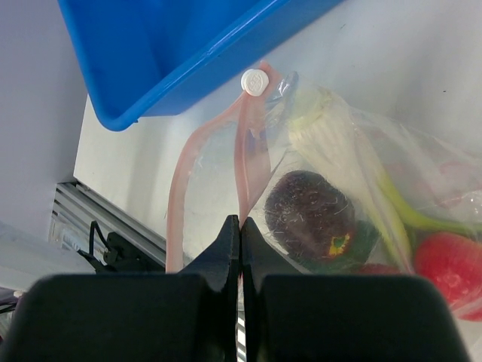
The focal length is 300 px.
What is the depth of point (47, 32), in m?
0.539
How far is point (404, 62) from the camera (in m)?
0.327
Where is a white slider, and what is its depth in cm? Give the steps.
Pixel: (254, 82)
Edge pixels: (248, 93), (260, 69)
Size in pixels = √((260 - 248)² + (93 - 69)²) = 27 px
True size ≈ 1.7 cm
Distance = focal length × true size / size in pixels = 300 × 1.7 / 27 = 18.9 cm
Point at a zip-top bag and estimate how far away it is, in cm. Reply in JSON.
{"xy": [422, 173], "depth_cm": 31.9}
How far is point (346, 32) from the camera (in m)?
0.354
